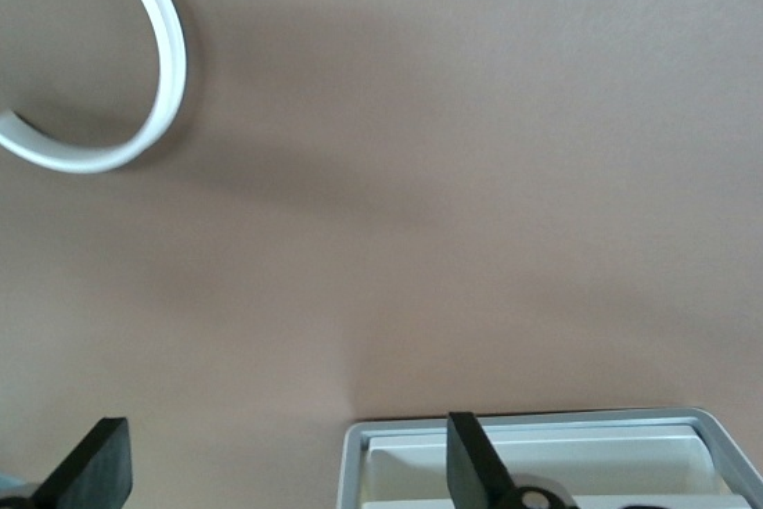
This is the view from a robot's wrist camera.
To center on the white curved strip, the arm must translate left.
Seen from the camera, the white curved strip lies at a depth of 36.8 cm.
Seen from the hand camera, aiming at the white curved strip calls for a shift up.
